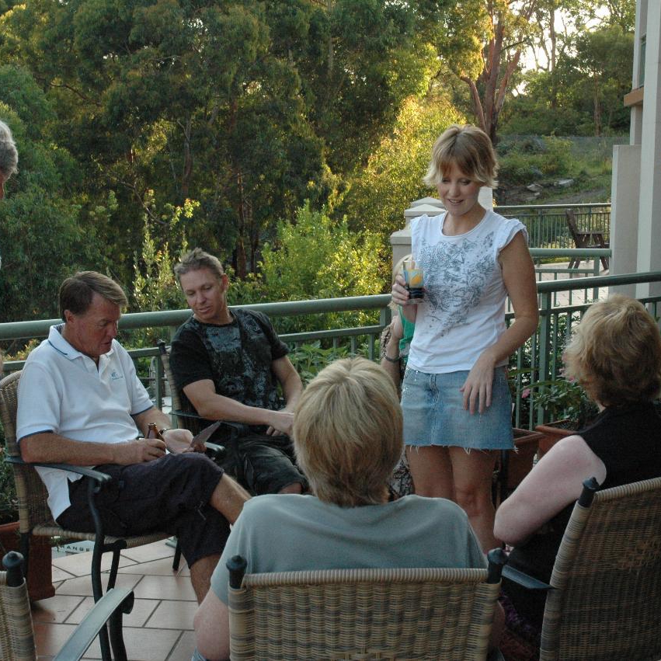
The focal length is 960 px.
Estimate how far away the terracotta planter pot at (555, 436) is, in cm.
431.6
